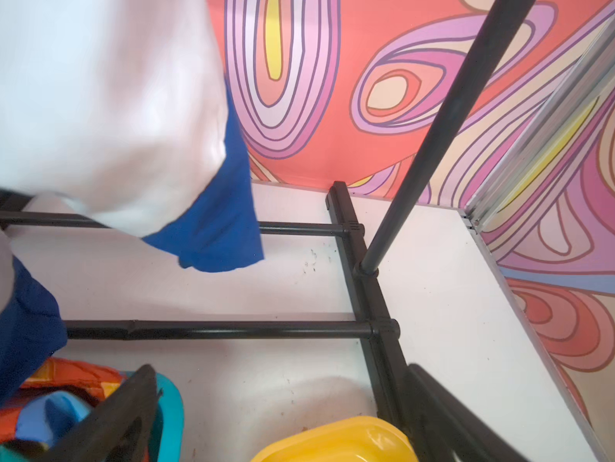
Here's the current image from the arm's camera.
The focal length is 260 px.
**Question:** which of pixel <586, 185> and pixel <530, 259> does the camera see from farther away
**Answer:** Pixel <530, 259>

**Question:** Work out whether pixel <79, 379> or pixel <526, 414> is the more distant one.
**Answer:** Pixel <526, 414>

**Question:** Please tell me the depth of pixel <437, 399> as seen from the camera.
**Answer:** 0.080 metres

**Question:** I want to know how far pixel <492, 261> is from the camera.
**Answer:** 0.548 metres

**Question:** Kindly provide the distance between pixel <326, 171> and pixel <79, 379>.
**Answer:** 0.489 metres

